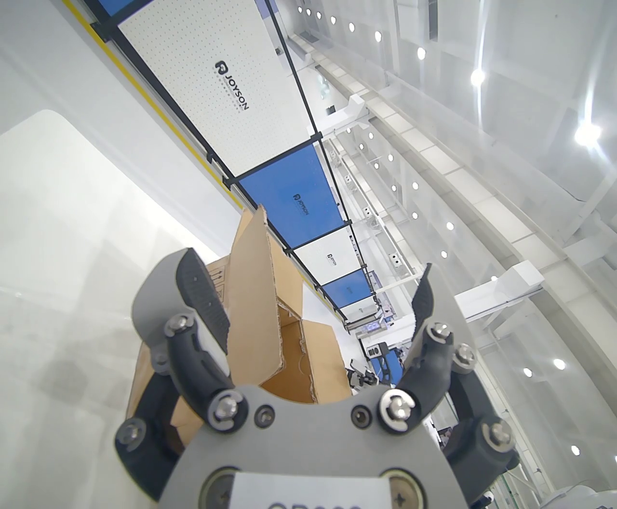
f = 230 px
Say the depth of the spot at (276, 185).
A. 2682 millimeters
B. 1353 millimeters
A
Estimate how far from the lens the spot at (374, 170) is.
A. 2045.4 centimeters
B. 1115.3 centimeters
B
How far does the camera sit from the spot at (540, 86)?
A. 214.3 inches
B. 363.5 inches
A
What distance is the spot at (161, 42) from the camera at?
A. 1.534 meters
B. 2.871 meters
A
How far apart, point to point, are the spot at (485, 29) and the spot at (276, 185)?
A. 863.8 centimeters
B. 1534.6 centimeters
A
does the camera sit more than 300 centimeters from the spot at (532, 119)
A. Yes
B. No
A
